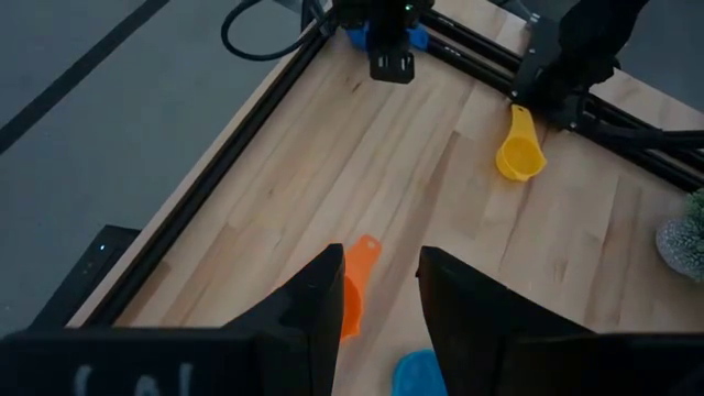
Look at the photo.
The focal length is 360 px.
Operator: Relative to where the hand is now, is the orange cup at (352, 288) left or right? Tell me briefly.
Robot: Left, no doubt.
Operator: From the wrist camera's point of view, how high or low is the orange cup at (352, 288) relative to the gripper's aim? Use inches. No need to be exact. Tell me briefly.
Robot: Just 7 inches down.
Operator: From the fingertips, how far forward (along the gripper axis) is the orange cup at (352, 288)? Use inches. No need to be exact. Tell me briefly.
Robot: 9 inches.
